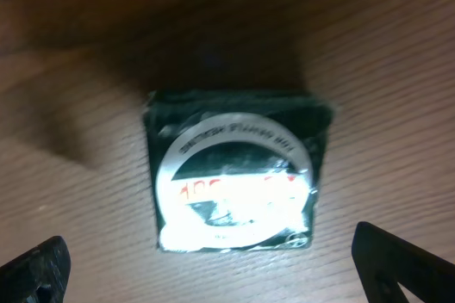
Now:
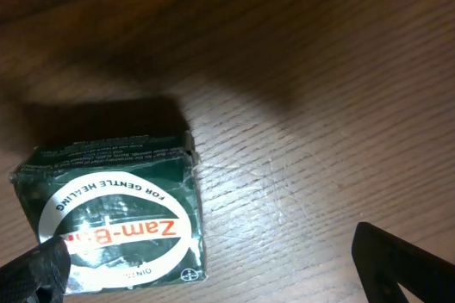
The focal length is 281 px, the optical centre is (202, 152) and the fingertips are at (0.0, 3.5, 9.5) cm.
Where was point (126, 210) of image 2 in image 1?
[246, 161]
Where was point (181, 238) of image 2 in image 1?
[294, 199]
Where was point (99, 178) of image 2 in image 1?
[232, 120]
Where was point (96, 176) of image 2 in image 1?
[229, 117]
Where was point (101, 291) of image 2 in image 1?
[200, 250]
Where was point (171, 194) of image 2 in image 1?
[303, 145]
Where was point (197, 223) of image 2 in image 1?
[317, 182]
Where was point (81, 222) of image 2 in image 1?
[200, 169]
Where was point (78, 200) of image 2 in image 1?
[203, 144]
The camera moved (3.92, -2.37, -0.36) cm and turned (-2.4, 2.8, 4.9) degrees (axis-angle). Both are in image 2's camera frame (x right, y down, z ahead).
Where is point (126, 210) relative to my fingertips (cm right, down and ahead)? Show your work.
In image 1: (246, 161)
Lens distortion: small
With the camera's turn undone = (246, 161) rotated by (2.4, -2.8, -4.9) degrees = (232, 146)
Disparity in x = 232 − 126 = 106 px
Pixels from centre = 232 − 202 = 30 px
Depth = (focal length × move right − pixels from centre × move ahead) ÷ disparity = (281 × 3.92 − 30 × (-0.36)) ÷ 106 = (1101.52 − (-10.8)) ÷ 106 = 1112.32 ÷ 106 = 10.5 cm
Right of the camera = (x − centre x) × depth ÷ focal length = (126 − 202) × 10.5 ÷ 281 = -2.8 cm
Down from the camera = (y − centre y) × depth ÷ focal length = (210 − 152) × 10.5 ÷ 281 = 2.2 cm
Offset = (right, down, depth) − fingertips = (-2.8, 2.2, 10.5) − (0.0, 3.5, 9.5) = (-2.8, -1.3, 1.0) cm
Would closing now pinch that exact spot? maybe
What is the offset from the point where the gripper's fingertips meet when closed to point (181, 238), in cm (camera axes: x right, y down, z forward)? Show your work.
In image 1: (294, 199)
Lens distortion: small
With the camera's turn undone = (294, 199) rotated by (2.4, -2.8, -4.9) degrees = (282, 179)
Disparity in x = 282 − 181 = 101 px
Pixels from centre = 282 − 202 = 80 px
Depth = (focal length × move right − pixels from centre × move ahead) ÷ disparity = (281 × 3.92 − 80 × (-0.36)) ÷ 101 = (1101.52 − (-28.8)) ÷ 101 = 1130.32 ÷ 101 = 11.2 cm
Right of the camera = (x − centre x) × depth ÷ focal length = (181 − 202) × 11.2 ÷ 281 = -0.8 cm
Down from the camera = (y − centre y) × depth ÷ focal length = (238 − 152) × 11.2 ÷ 281 = 3.4 cm
Offset = (right, down, depth) − fingertips = (-0.8, 3.4, 11.2) − (0.0, 3.5, 9.5) = (-0.8, -0.1, 1.7) cm
Would closing now pinch that exact spot? no
